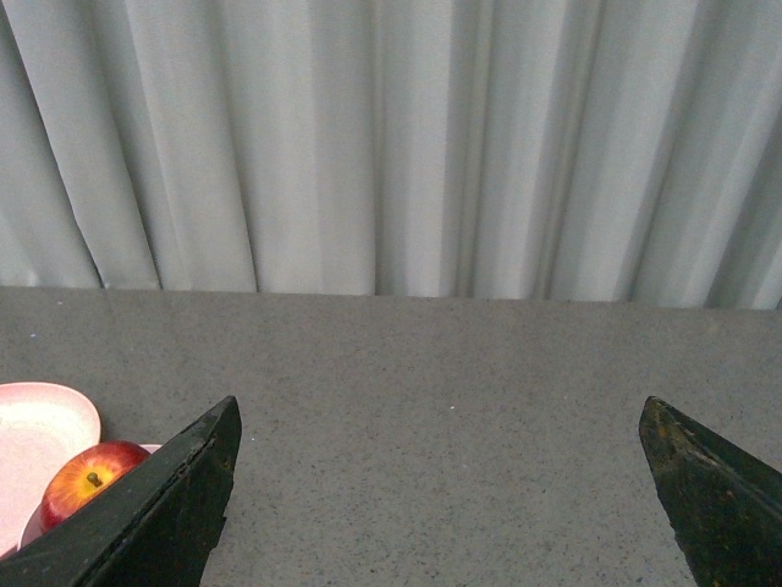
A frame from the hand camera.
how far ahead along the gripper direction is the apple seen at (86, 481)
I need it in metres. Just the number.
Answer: 0.127
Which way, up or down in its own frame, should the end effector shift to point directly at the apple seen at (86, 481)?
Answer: down
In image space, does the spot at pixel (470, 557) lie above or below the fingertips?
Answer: below
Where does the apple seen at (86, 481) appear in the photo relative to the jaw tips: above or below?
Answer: below
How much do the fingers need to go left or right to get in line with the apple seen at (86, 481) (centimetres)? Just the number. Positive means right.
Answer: -19.9
